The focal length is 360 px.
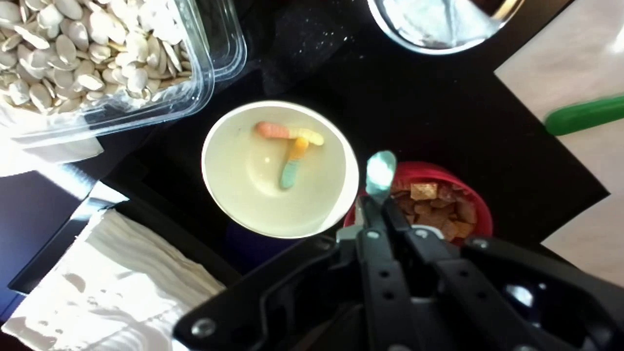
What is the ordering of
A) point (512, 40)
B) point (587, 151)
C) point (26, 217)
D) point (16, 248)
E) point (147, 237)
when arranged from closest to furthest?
point (512, 40) < point (587, 151) < point (147, 237) < point (26, 217) < point (16, 248)

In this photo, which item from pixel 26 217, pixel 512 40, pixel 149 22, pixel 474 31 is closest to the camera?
pixel 474 31

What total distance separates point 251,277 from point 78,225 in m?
0.318

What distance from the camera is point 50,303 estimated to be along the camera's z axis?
13.14 inches

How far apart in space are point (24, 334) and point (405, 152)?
0.407 m

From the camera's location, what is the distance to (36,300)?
33.6cm

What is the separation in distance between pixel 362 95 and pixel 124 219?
23.8 centimetres

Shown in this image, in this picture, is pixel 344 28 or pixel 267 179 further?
pixel 267 179

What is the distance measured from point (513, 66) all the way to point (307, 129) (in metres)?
0.159

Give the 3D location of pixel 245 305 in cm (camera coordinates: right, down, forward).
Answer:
(-1.8, 3.3, 9.2)

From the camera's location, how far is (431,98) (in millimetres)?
282

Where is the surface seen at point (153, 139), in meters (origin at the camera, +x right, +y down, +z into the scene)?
(-0.149, -0.036, 0.330)

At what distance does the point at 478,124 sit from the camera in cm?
28.7

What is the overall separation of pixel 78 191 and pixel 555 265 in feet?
1.348

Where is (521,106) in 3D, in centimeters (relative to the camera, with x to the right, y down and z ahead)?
(16.0, -5.6, 27.6)

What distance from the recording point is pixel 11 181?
14.64 inches

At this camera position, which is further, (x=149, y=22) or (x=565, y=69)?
(x=565, y=69)

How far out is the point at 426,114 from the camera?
28.9 centimetres

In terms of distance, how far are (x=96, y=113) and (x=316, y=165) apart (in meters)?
0.164

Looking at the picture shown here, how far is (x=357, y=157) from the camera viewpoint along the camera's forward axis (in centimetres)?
31.7

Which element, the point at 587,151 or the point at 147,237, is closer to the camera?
the point at 587,151

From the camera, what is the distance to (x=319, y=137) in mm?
284

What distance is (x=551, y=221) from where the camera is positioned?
0.324 metres
